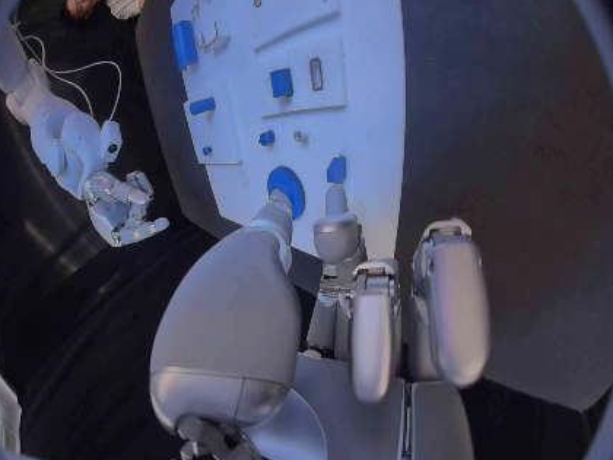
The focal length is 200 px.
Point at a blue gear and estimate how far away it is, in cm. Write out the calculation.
Position in the image: (282, 178)
Edge pixels: (271, 172), (304, 205)
Apparent span = √((304 − 271)² + (205 − 172)²) = 47 px
Real span ≈ 5.7 cm
Depth = focal length × real span / apparent span = 200 × 5.7 / 47 = 24.3 cm
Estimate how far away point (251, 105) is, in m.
0.235
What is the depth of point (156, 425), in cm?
39.2
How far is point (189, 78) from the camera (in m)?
0.292
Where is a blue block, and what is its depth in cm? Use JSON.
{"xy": [186, 44], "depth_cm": 22.4}
